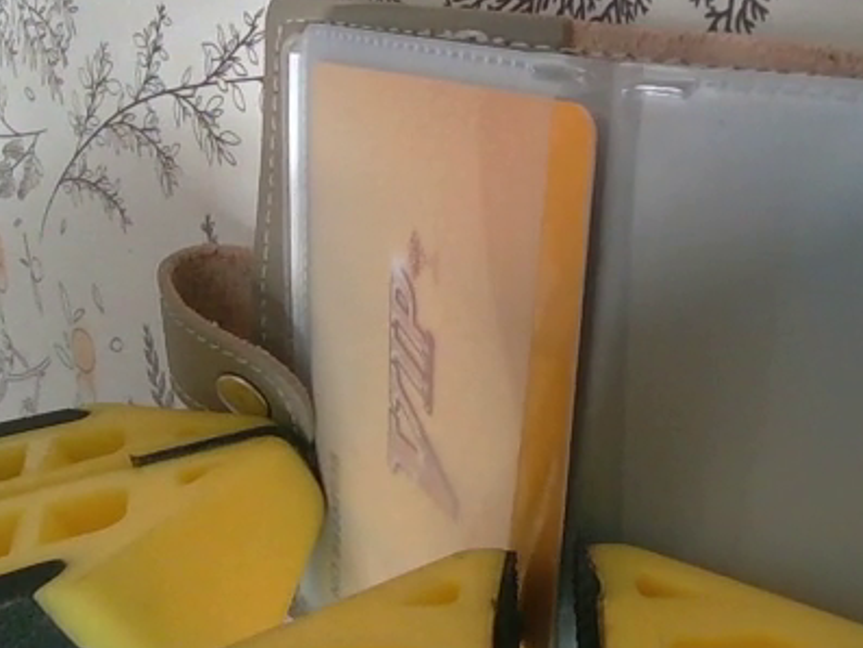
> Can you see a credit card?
Yes.
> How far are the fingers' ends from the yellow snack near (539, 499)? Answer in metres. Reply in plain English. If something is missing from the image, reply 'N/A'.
N/A
